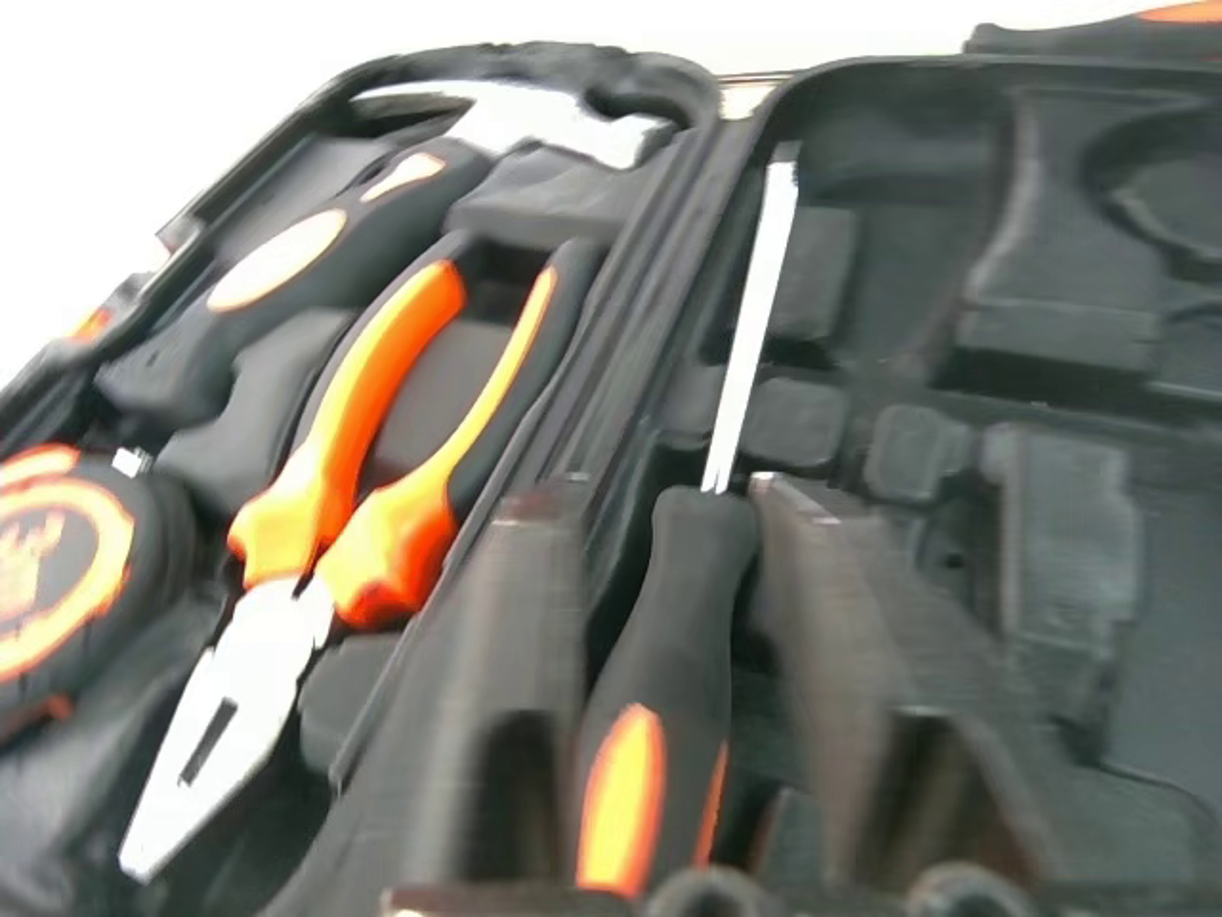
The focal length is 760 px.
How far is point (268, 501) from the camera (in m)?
0.145
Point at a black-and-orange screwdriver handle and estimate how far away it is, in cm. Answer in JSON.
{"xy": [655, 726], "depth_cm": 10.8}
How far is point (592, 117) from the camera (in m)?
0.218
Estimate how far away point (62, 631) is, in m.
0.136
